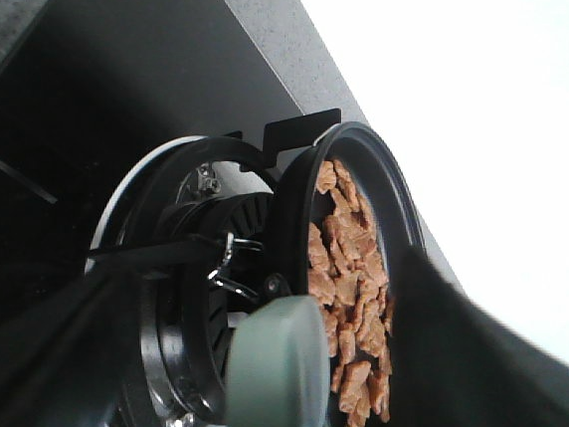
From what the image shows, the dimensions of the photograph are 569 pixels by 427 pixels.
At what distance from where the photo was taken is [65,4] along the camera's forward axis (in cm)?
20.6

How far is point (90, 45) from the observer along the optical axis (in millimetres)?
215

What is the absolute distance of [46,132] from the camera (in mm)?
191

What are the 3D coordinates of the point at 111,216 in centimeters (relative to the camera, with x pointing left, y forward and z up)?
(7.2, 20.3, -0.1)

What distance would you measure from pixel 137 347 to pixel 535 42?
0.38 meters

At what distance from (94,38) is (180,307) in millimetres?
126

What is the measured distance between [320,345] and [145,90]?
171 mm

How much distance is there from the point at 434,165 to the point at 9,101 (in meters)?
0.46

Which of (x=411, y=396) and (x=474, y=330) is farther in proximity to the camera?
(x=411, y=396)

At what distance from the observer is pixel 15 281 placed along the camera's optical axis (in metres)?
0.17

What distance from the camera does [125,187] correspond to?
21.2 cm

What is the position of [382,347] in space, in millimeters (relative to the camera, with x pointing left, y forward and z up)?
(-54, 276, -74)

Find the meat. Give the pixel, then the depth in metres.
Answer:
[351,289], 0.252 metres

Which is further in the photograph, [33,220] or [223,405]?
[223,405]

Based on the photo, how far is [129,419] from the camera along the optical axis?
0.19m

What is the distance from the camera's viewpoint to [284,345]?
92 millimetres

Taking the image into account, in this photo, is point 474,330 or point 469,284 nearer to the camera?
point 474,330

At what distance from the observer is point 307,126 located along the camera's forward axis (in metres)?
0.28
